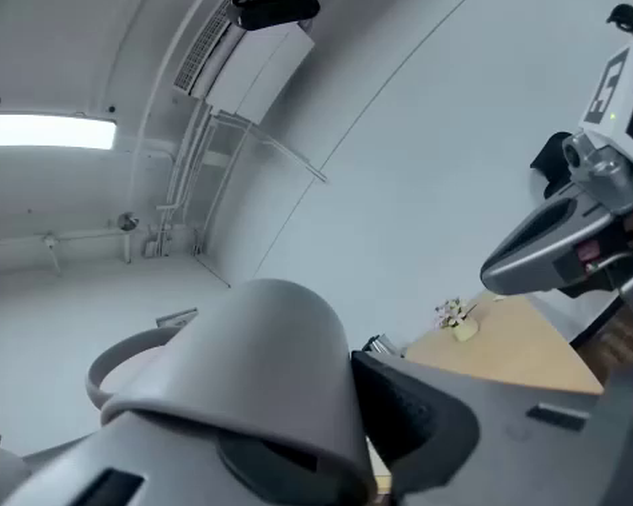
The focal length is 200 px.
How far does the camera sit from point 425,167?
42.23 inches

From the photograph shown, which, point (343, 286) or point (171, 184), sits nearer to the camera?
point (343, 286)

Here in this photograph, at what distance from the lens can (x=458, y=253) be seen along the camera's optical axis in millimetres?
1021

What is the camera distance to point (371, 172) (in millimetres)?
1270

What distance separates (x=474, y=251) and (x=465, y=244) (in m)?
0.068

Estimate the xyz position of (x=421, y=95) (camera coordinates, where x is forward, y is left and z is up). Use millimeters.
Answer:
(1003, -653, 1027)

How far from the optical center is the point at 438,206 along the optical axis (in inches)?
41.69

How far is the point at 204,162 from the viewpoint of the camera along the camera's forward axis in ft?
6.048

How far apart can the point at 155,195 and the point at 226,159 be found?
81.2 centimetres

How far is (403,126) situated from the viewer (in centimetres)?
110.3

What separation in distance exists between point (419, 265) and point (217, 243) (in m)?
2.250

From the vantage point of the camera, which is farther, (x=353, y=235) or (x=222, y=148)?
(x=222, y=148)

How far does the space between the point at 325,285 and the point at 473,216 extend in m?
1.138

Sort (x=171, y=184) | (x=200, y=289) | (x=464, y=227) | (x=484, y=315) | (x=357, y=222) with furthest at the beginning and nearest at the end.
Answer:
(x=200, y=289), (x=171, y=184), (x=357, y=222), (x=464, y=227), (x=484, y=315)

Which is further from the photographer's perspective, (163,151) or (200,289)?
(200,289)

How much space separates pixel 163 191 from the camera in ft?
5.726

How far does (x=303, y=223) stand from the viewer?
1.630 meters

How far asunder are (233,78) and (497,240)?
2.035 metres

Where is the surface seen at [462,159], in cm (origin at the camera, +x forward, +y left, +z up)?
(94.0, -83.9, 55.3)

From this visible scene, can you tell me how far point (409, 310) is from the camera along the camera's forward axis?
1227mm

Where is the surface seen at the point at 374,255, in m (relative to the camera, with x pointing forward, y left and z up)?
(1.326, -0.393, -0.018)

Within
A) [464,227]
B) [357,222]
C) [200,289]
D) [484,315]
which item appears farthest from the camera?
[200,289]

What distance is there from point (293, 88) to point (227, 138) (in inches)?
34.82
